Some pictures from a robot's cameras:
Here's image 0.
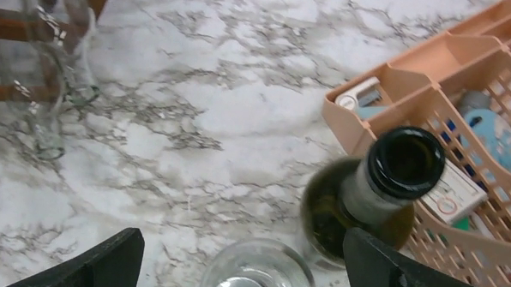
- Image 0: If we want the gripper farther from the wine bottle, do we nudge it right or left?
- Left
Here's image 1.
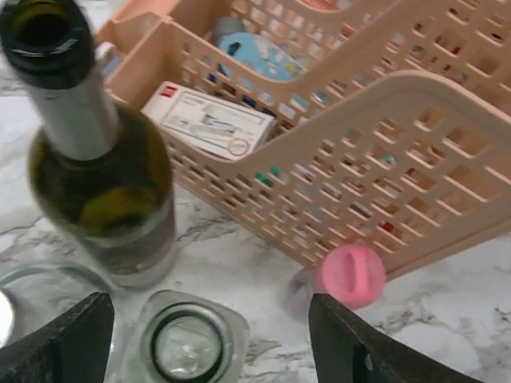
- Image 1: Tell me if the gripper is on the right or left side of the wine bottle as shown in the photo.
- Right
